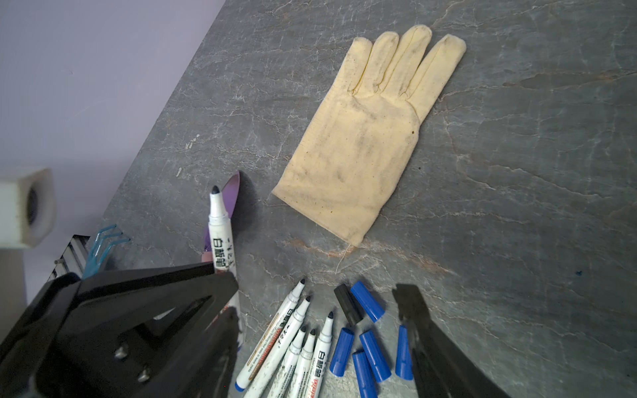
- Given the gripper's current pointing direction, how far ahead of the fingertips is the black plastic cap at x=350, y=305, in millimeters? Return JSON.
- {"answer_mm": 80}
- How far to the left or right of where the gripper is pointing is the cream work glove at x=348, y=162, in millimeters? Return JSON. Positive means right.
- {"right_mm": 33}
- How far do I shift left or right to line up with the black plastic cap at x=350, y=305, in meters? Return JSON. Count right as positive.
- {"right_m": 0.028}
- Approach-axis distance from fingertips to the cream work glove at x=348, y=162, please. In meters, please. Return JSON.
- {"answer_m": 0.180}
